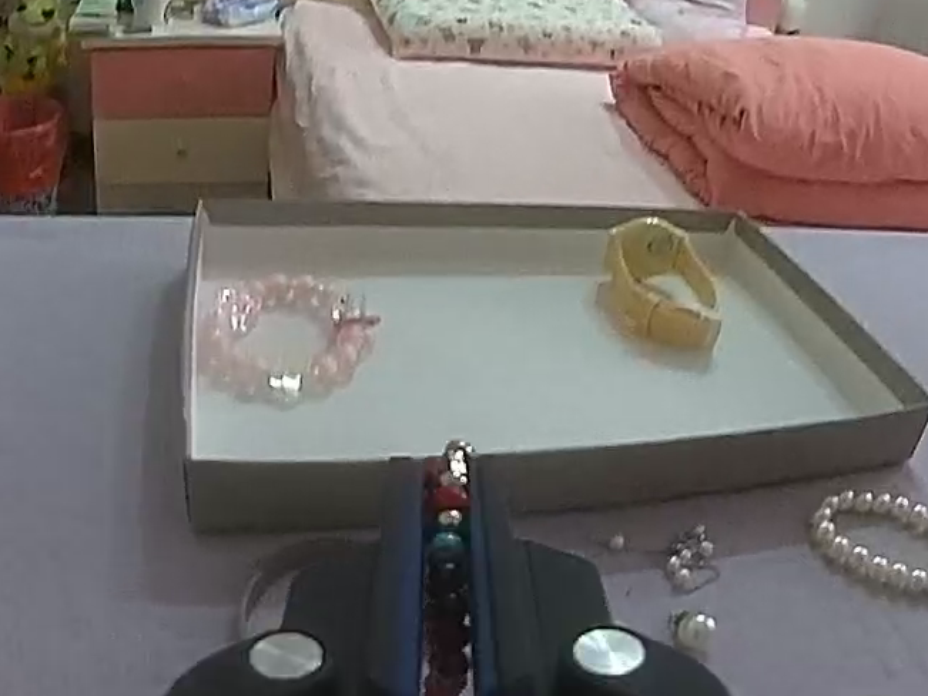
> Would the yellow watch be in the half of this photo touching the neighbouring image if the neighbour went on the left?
no
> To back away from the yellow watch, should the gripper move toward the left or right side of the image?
left
